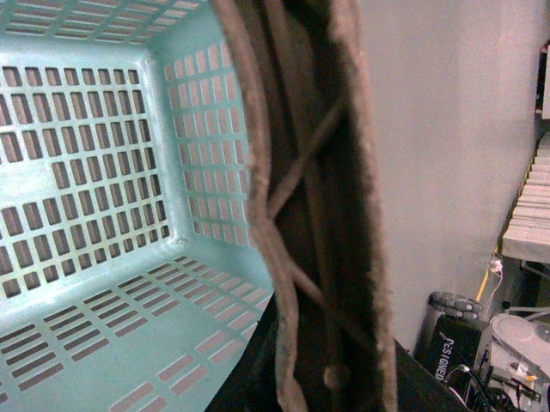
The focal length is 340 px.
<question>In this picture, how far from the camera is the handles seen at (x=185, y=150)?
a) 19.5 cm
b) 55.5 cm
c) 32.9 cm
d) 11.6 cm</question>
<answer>c</answer>
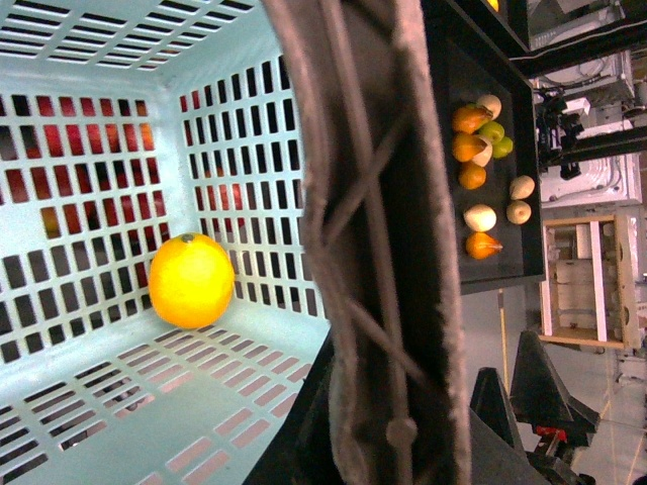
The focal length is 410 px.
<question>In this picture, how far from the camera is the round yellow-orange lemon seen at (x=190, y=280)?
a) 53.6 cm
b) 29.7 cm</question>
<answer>b</answer>
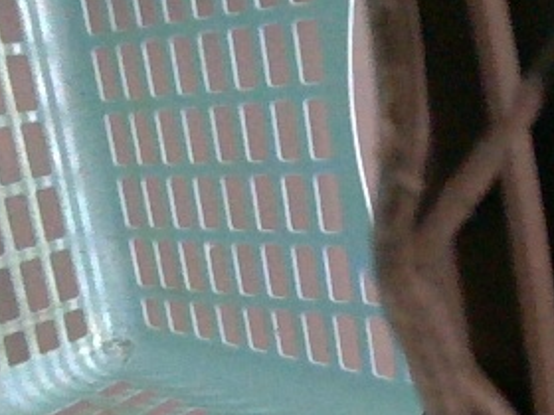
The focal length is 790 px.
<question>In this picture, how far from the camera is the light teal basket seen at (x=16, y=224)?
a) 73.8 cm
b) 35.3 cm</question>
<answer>b</answer>
